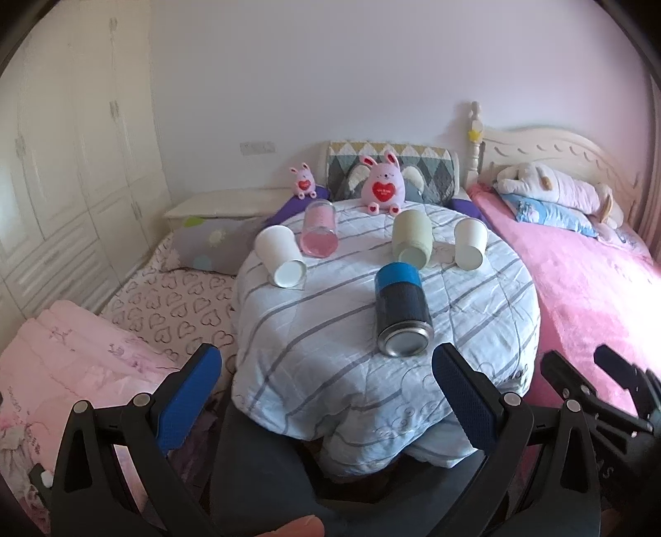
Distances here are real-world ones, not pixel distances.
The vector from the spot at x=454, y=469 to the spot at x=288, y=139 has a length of 165 centimetres.
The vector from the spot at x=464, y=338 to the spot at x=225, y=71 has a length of 185 centimetres.
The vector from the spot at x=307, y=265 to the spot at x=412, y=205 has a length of 38 centimetres.
